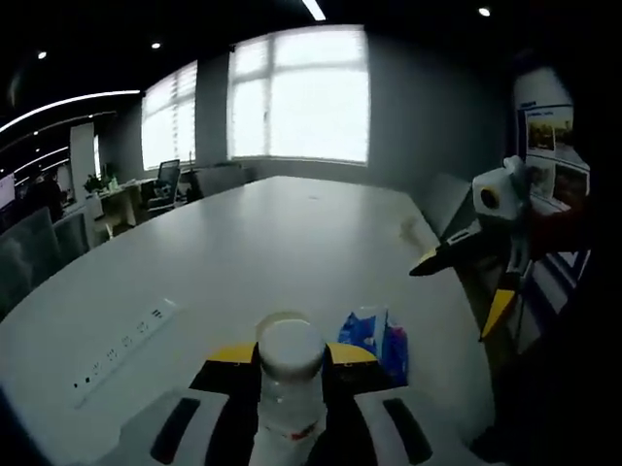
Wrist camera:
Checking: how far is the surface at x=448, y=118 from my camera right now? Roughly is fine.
The camera sees the surface at x=448, y=118 at a depth of 139 cm.

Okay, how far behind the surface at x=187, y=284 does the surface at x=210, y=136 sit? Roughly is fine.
Measured from the camera, the surface at x=210, y=136 sits behind the surface at x=187, y=284 by 200 cm.

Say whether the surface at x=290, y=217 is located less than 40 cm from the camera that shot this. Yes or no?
No

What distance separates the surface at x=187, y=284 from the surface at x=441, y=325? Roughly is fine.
Taking depth into account, the surface at x=187, y=284 and the surface at x=441, y=325 are 53 cm apart.

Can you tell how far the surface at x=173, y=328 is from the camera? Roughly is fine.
From the viewpoint of this photo, the surface at x=173, y=328 is 29 cm away.

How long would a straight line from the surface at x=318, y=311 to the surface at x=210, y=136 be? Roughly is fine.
The distance separating the surface at x=318, y=311 and the surface at x=210, y=136 is roughly 297 cm.

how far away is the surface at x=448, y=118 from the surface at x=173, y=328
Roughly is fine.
The Euclidean distance from the surface at x=173, y=328 to the surface at x=448, y=118 measures 246 cm.

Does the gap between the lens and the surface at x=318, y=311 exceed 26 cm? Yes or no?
Yes

